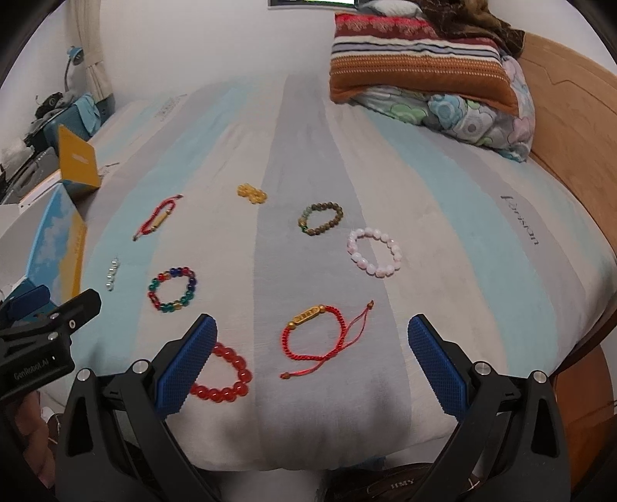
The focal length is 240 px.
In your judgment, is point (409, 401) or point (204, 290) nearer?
point (409, 401)

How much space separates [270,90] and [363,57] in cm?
40.6

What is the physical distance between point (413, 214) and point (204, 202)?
329mm

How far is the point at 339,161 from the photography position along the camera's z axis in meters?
0.44

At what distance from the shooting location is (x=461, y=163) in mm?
487

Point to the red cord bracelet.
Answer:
(309, 340)

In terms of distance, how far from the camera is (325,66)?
91.3cm

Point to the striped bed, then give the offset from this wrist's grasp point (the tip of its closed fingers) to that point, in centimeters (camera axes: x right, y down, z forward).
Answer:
(444, 216), offset (20.8, -9.3, 21.3)

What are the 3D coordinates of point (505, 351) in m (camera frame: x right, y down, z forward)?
(0.231, 0.122, 0.200)

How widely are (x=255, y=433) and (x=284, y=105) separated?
0.85 meters

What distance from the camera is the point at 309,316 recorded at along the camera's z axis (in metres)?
0.24

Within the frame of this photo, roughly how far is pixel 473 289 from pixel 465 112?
0.60 metres

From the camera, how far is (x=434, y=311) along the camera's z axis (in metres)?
0.24

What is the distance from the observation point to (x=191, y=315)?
22.9cm

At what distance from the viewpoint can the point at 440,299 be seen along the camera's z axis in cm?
25.1

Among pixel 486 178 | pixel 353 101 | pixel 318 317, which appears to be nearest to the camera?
pixel 318 317

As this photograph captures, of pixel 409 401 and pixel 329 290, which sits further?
pixel 329 290

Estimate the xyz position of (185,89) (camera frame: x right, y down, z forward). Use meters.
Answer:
(-0.659, -0.823, 0.862)

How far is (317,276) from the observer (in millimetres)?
269
